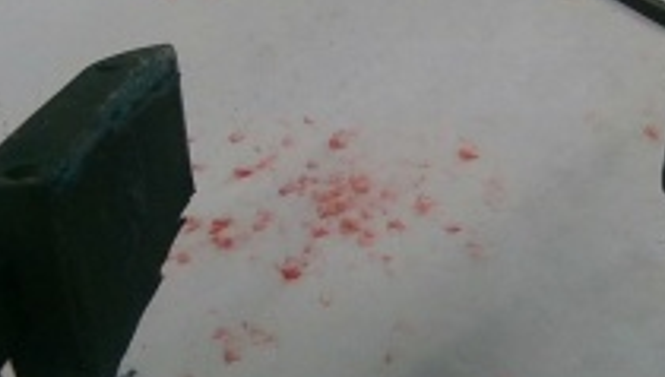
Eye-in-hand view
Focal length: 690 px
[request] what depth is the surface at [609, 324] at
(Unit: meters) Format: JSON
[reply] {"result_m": 0.138}
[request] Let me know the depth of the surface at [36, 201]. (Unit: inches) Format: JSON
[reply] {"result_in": 2.9}
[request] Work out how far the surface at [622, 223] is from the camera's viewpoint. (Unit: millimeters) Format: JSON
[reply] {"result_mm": 150}
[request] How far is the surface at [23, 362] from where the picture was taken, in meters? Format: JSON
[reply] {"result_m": 0.084}
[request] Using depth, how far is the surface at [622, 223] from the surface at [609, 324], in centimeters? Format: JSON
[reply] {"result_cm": 2.5}
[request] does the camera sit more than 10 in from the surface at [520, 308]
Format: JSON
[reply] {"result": false}
